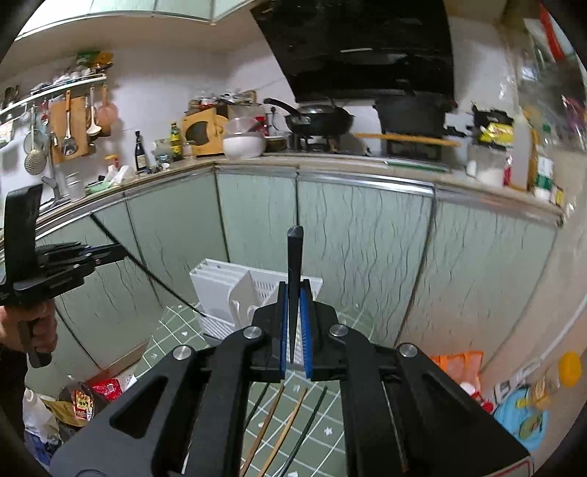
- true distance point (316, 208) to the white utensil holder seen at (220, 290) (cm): 47
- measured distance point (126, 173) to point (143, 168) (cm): 58
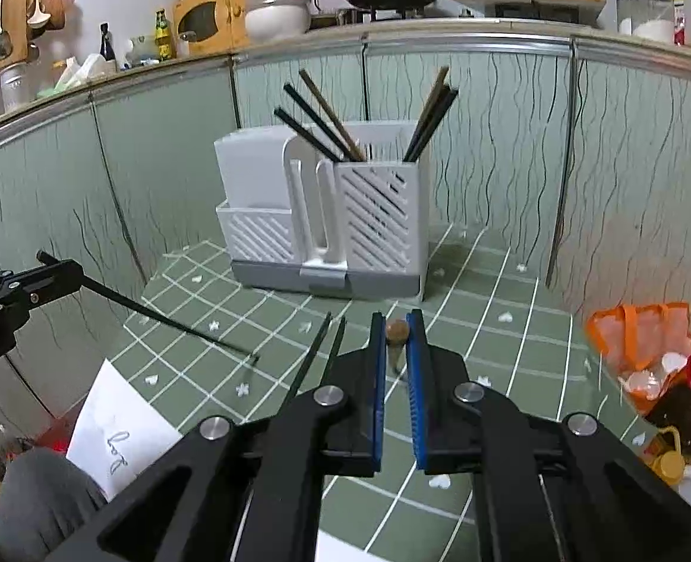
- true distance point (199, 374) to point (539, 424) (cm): 34
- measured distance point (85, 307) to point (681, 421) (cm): 123
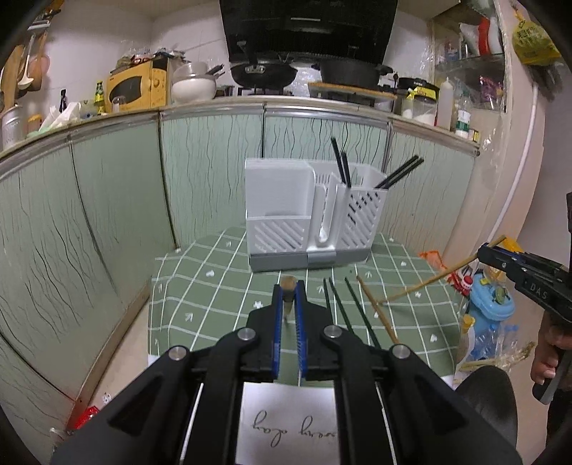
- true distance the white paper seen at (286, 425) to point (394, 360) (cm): 20
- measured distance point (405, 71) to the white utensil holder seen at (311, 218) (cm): 132
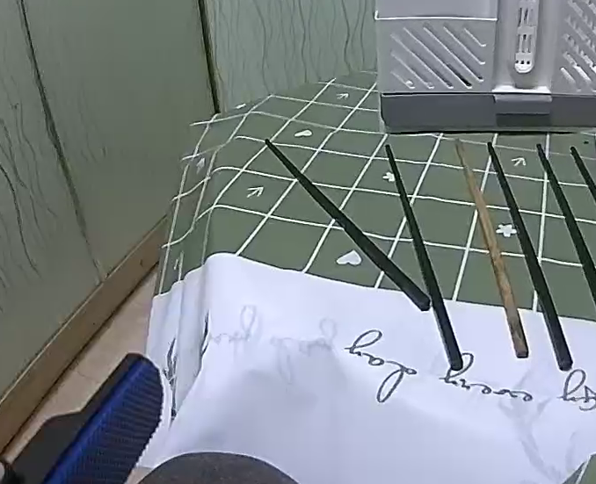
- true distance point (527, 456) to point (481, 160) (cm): 27
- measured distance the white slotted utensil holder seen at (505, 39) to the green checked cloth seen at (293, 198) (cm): 23
